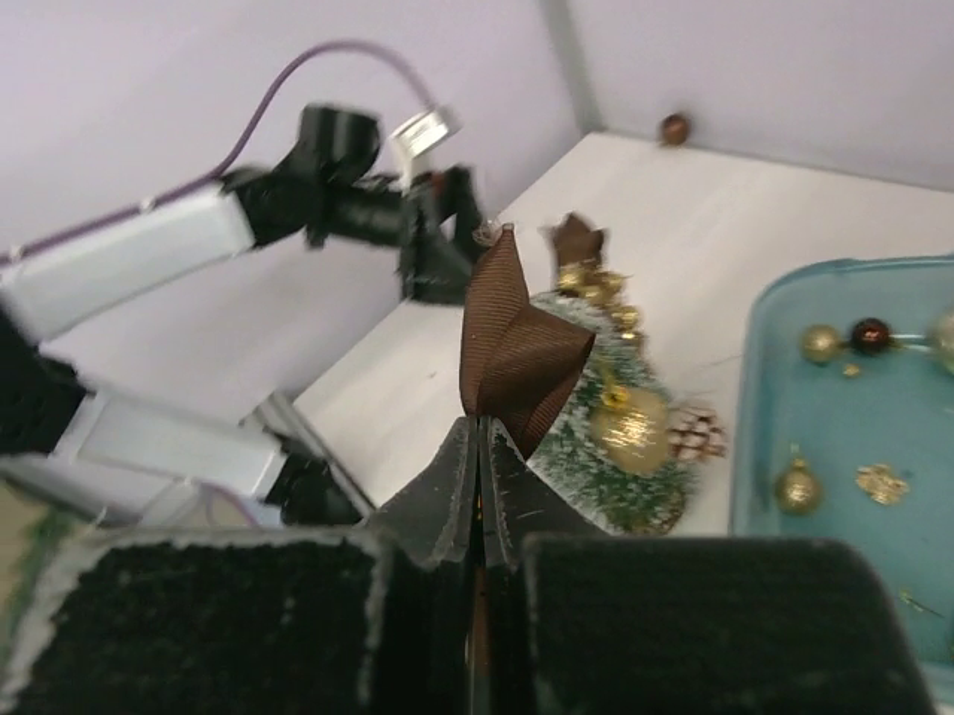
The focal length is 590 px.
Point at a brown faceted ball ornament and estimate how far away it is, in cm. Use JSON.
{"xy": [677, 127], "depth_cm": 89.0}
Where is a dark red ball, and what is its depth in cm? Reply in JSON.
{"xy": [869, 338], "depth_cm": 54.7}
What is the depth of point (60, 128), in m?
0.638
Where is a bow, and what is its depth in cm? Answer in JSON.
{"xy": [525, 356], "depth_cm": 15.1}
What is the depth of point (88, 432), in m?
0.460
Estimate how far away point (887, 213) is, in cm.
65.7
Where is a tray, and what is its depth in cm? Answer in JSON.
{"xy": [889, 416], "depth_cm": 51.9}
